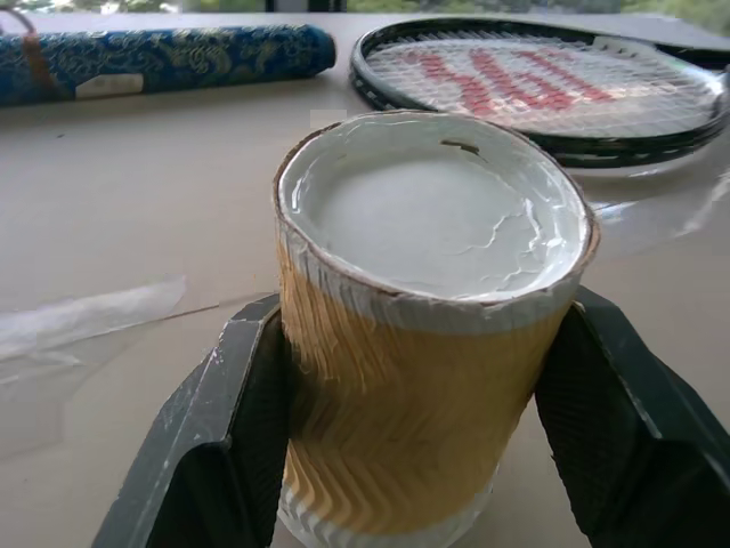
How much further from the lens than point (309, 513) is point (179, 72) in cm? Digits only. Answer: 21.1
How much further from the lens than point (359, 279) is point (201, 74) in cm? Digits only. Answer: 24.7
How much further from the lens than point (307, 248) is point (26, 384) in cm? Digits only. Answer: 6.9
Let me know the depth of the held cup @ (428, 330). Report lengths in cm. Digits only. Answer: 6.1
